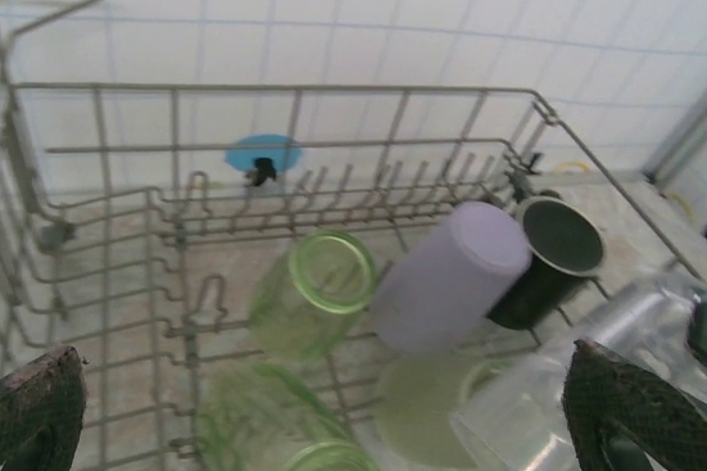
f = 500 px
<question>Tallying items from right to left across the image, does the green tumbler near (318, 293) get tallied before the black mug near (553, 248)?
Options: yes | no</question>
<answer>no</answer>
<question>If you widened the canvas to add room next to the green tumbler near (318, 293) on the side away from the black mug near (553, 248), which edge would you extend, right or left?
Options: left | right</question>
<answer>left</answer>
